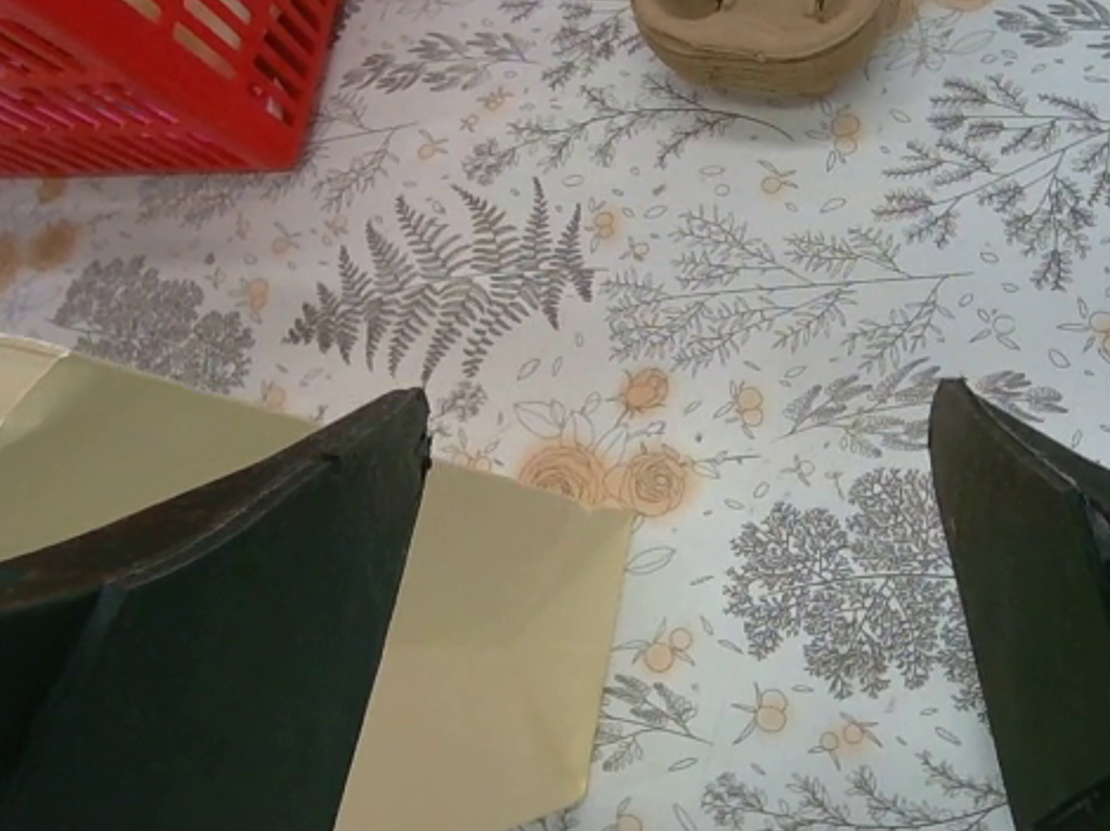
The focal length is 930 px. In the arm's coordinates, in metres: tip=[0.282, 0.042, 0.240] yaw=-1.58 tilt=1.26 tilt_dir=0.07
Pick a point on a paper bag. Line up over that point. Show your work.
Paper bag: at (53, 445)
Going straight down, the gripper lands at: (825, 554)
Gap right in the image ≈ -0.087 m
Gap up in the image ≈ -0.009 m (as if seen from straight overhead; perspective puts the point's pixel above the landing spot)
Image right, in the arm's axes = (cos(yaw), sin(yaw)) = (cos(-1.58), sin(-1.58)) = (-0.009, -1.000)
Image up, in the arm's axes = (-sin(yaw), cos(yaw)) = (1.000, -0.009)
Move = gap right * image right + gap up * image up = -0.087 * (-0.009, -1.000) + (-0.009) * (1.000, -0.009) = (-0.008, 0.087) m
New position = tip + move = (0.282, 0.042) + (-0.008, 0.087) = (0.274, 0.129) m
Length of the move = sqrt((-0.008)^2 + 0.087^2) = 0.087 m
Lined up before moving (within 0.02 m)? 0.087 >= 0.02, so no
